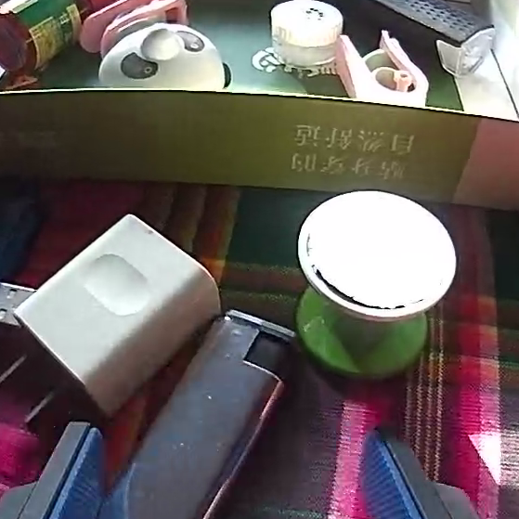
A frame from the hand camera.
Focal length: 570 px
If a scanner read this picture from top to bottom, which of the white charger plug or the red-lidded jar would get scanned first? the red-lidded jar
Would pulling the white charger plug toward the dark remote mean dragging it to the right in the image? yes
By the rule that equal-sized things look smaller with distance, which of two equal-sized objects at these positions would seem largest, the white charger plug or the dark remote? the white charger plug
Would pushing the dark lighter to the right, as seen from the camera, move it toward the dark remote? yes
If the robot collected items in top-down order as shown in the photo, which of the green-and-white spool or the dark lighter would be collected earlier? the green-and-white spool
With zero at the image's left edge, would a horizontal ruler reading at the red-lidded jar exceed one at the green-and-white spool? no
